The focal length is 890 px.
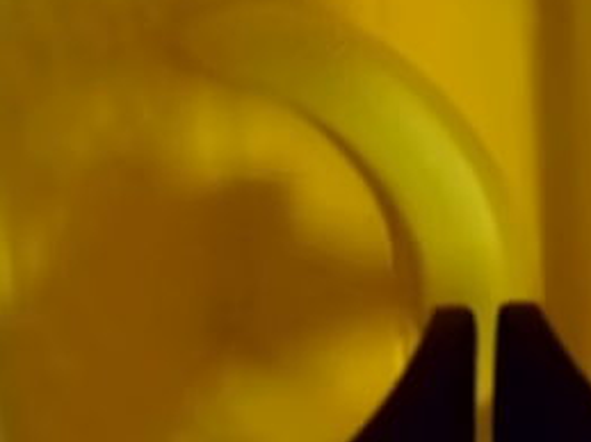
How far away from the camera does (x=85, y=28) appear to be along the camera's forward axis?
24.2 centimetres

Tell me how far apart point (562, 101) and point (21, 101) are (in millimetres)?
161

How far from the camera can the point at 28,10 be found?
22.3 cm

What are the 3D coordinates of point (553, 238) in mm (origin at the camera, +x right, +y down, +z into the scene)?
(81, 6, 270)

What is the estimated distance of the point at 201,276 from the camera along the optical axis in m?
0.282

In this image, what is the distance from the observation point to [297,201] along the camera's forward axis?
290 mm

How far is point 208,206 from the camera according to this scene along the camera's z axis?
287mm

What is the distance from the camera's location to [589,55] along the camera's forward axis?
252 millimetres

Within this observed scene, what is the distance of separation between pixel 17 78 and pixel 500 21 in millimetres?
152

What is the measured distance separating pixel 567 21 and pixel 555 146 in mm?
40

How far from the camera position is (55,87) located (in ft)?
0.775

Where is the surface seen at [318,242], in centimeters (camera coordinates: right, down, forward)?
(0.8, 0.7, 28.9)

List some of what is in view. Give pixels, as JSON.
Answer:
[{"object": "banana", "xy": [391, 153]}]

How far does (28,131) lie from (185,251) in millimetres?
71

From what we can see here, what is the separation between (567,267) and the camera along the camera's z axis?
0.857 ft
